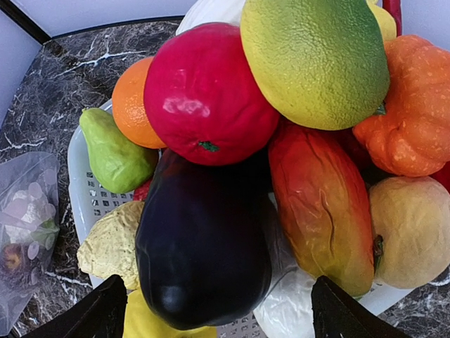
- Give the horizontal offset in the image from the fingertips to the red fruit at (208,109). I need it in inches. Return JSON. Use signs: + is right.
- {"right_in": -0.2}
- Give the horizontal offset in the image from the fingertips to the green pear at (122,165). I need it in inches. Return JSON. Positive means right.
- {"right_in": -3.2}
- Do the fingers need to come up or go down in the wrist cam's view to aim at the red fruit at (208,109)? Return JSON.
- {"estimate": "up"}
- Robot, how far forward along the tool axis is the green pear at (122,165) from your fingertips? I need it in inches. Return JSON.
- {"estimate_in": 4.5}
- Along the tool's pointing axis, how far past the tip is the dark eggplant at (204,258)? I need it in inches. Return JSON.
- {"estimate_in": 0.4}
